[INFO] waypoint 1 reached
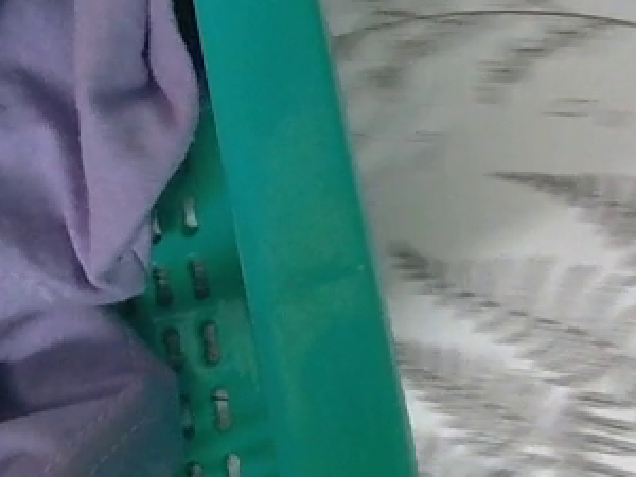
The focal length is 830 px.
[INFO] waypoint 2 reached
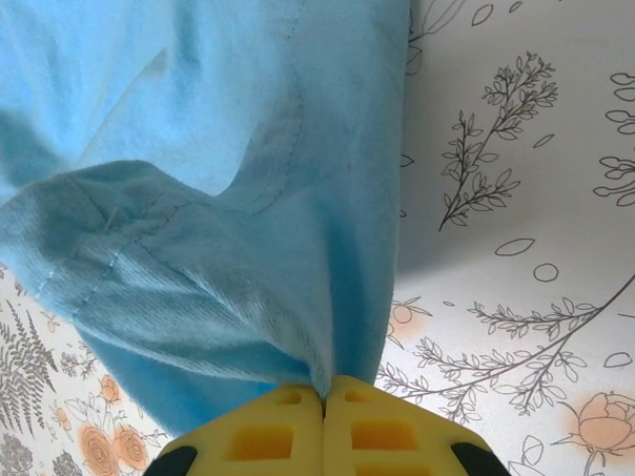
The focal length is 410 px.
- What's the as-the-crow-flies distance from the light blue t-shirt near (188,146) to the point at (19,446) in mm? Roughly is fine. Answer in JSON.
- {"answer_mm": 322}
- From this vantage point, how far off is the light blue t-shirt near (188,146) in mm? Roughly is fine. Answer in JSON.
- {"answer_mm": 175}
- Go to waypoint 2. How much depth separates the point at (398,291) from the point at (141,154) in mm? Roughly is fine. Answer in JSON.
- {"answer_mm": 42}
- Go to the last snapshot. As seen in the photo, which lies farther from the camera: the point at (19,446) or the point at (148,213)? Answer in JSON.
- {"answer": "point at (19,446)"}
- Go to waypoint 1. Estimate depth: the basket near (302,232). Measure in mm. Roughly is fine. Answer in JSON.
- {"answer_mm": 81}
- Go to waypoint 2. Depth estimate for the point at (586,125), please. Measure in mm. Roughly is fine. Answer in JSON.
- {"answer_mm": 109}
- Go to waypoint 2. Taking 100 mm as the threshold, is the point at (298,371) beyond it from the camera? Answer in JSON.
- {"answer": false}
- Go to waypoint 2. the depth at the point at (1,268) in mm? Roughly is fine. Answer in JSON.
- {"answer_mm": 293}
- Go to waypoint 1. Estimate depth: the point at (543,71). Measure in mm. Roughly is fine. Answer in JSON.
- {"answer_mm": 188}
